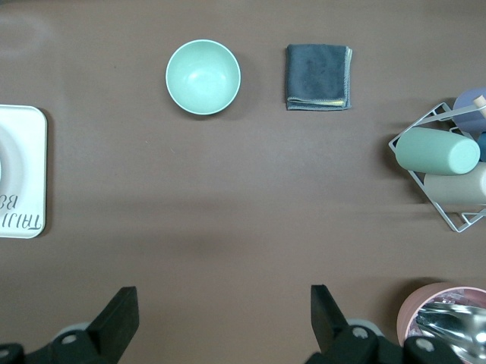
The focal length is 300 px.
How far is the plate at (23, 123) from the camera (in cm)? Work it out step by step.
Actual span ≈ 26.7 cm
Opposite edges: (23, 105), (23, 237)
Span in pixels = 237 − 105 = 132 px
Distance from the camera = focal length × actual span ÷ span in pixels = 300 × 26.7 ÷ 132 = 60.7 cm
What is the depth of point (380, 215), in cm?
58.6
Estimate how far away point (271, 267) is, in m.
0.59
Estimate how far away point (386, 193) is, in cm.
58.4
